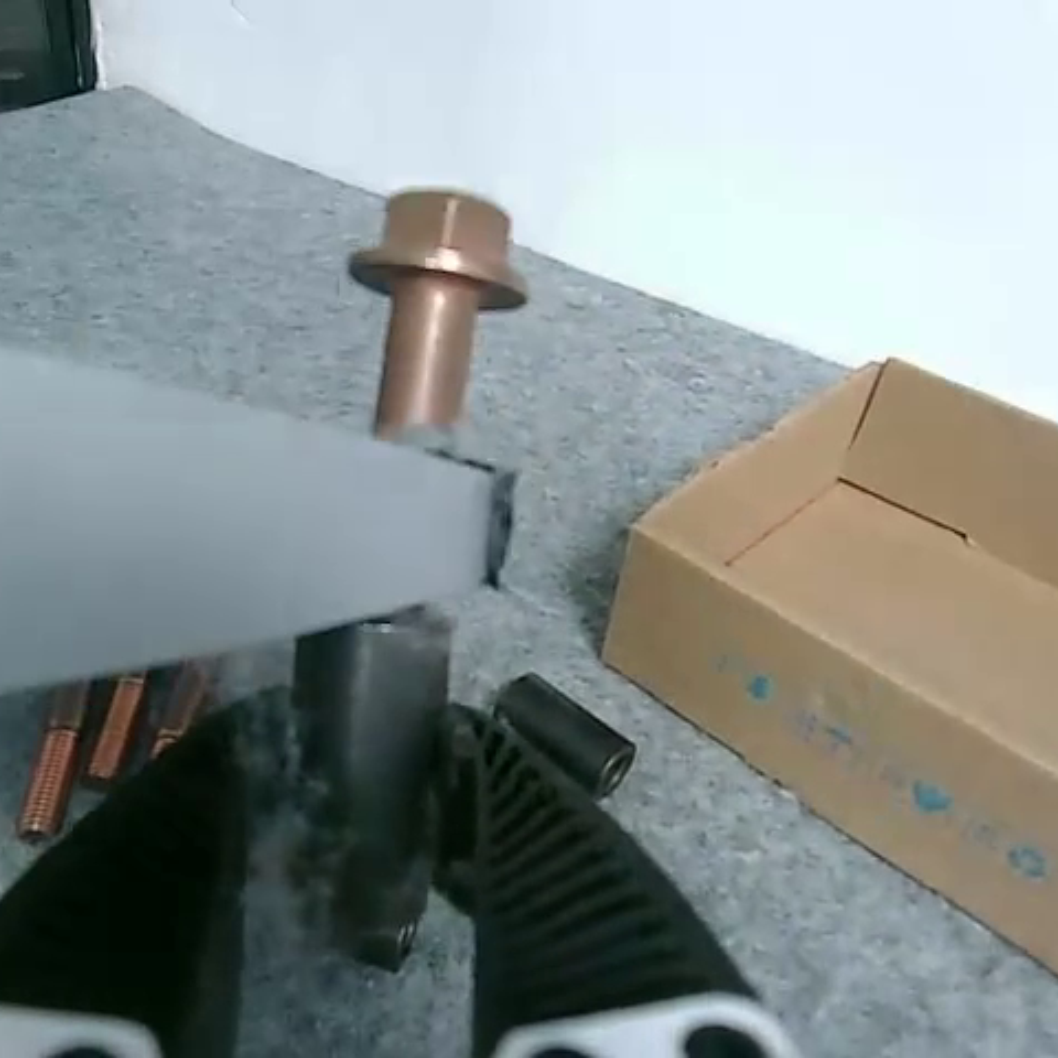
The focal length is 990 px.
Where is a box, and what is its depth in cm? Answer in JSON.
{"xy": [858, 600], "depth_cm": 31.9}
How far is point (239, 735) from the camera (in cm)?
11.3
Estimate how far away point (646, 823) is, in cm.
24.7
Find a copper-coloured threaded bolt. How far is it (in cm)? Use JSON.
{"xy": [122, 715], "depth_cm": 25.3}
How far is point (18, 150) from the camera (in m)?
0.599
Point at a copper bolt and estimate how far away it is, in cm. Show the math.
Pixel: (441, 270)
Opposite edges: (424, 191), (459, 415)
Size in the image = √((459 - 424)² + (415 - 191)²) = 227 px
Actual size ≈ 2.7 cm
Distance = focal length · actual size / size in the image = 990 · 2.7 / 227 = 11.8 cm
